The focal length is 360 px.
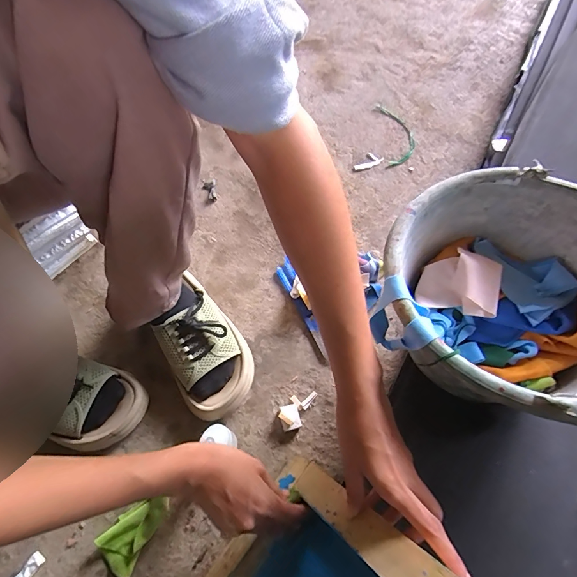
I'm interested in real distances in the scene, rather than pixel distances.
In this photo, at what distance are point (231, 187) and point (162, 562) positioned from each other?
0.555 m

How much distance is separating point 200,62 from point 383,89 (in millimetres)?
695

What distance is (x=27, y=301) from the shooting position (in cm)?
21.9

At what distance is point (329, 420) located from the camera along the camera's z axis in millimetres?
478

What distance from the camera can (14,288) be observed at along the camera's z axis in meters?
0.213

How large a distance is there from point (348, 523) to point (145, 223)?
1.017 ft

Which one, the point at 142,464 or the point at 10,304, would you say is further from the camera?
the point at 142,464

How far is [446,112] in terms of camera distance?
72.7 centimetres

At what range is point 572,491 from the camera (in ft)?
1.190

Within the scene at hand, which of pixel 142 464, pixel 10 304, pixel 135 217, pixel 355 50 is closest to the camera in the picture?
pixel 10 304

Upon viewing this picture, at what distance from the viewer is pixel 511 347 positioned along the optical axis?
0.379 meters

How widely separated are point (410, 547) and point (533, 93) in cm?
75.0

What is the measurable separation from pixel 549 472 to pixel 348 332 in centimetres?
28.9

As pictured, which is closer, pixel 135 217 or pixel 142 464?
pixel 135 217

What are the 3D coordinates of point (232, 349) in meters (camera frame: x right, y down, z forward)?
(-0.074, 0.080, 0.470)

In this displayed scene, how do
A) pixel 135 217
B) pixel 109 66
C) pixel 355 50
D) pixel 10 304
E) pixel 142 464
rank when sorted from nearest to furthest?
1. pixel 109 66
2. pixel 10 304
3. pixel 135 217
4. pixel 142 464
5. pixel 355 50

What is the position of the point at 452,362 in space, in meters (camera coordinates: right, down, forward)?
(0.129, 0.058, 0.280)

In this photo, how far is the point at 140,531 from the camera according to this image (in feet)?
1.323

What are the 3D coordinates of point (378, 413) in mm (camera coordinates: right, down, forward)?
(77, 106, 302)

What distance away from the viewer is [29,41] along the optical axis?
0.177 metres

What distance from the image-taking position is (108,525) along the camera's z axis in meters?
0.424

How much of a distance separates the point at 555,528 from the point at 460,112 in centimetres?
71.2

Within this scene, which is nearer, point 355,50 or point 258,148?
point 258,148
